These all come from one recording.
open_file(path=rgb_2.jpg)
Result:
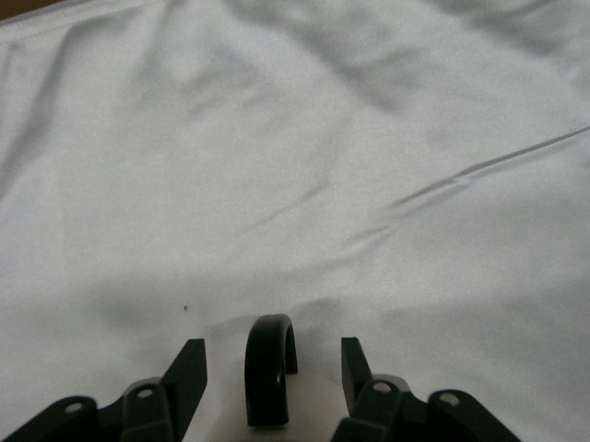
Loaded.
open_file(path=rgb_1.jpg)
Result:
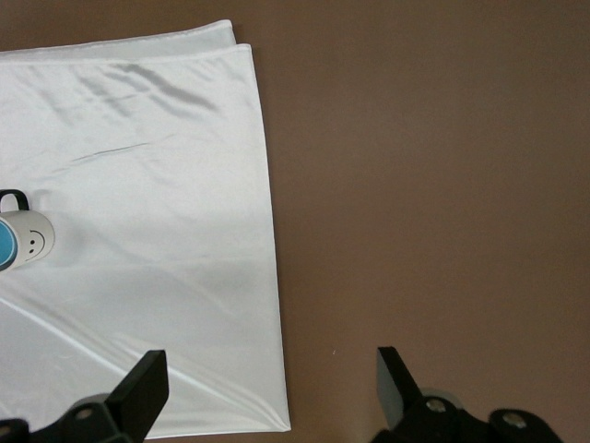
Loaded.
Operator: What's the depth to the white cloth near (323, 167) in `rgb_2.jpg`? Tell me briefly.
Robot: Close to 0.208 meters.
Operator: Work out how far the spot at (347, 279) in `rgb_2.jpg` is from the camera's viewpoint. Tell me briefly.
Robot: Approximately 0.204 meters.
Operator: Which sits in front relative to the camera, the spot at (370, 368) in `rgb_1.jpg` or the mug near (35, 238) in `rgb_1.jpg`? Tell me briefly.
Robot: The mug near (35, 238) in `rgb_1.jpg`.
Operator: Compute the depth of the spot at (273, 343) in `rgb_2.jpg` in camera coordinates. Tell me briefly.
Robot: 0.139 meters.
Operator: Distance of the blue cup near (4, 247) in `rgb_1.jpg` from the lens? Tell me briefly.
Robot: Looks like 0.515 meters.
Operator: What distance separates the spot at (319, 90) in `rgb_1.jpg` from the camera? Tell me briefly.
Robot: The spot at (319, 90) in `rgb_1.jpg` sits about 0.571 meters away.
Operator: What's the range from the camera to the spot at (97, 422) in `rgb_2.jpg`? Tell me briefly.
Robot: 0.105 meters from the camera.
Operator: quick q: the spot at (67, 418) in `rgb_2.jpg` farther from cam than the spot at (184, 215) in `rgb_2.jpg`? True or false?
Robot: false
